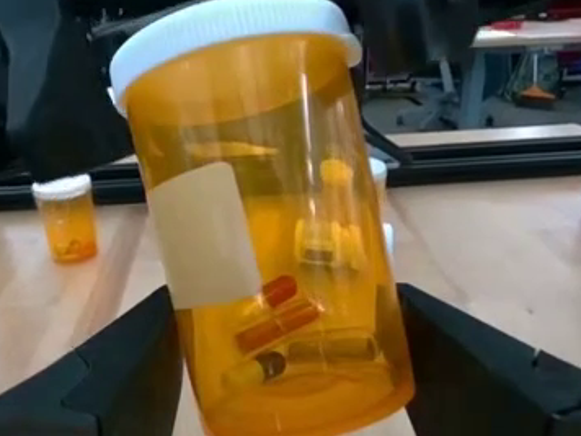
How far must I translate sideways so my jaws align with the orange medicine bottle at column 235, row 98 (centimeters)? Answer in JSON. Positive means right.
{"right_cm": -1.0}
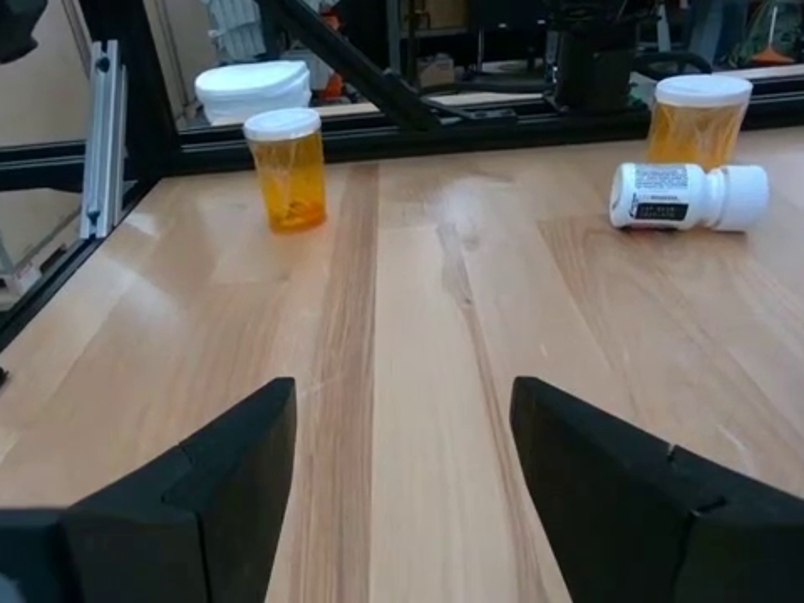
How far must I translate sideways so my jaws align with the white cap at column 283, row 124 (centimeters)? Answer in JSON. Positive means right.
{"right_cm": -5.0}
